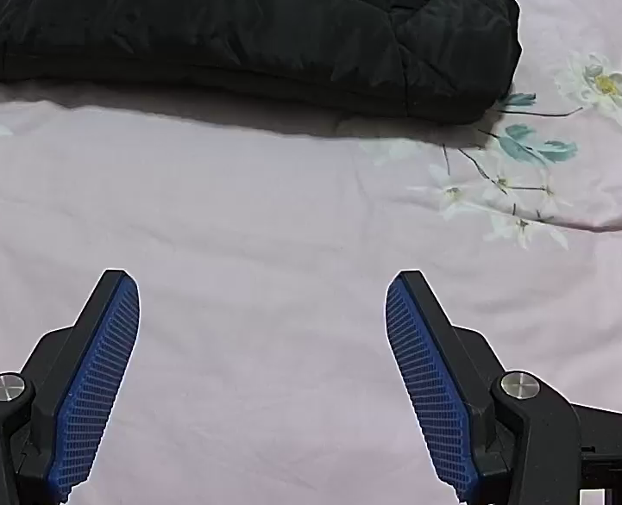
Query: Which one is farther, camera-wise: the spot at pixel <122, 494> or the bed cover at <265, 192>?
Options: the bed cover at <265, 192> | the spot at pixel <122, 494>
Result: the bed cover at <265, 192>
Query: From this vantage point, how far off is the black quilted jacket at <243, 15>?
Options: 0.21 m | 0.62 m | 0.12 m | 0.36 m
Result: 0.36 m
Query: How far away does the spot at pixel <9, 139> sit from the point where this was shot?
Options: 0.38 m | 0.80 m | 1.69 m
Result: 0.38 m
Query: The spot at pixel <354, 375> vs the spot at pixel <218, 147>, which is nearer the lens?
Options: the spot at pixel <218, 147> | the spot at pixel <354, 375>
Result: the spot at pixel <354, 375>
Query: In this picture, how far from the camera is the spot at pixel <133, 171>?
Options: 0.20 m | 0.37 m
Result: 0.37 m
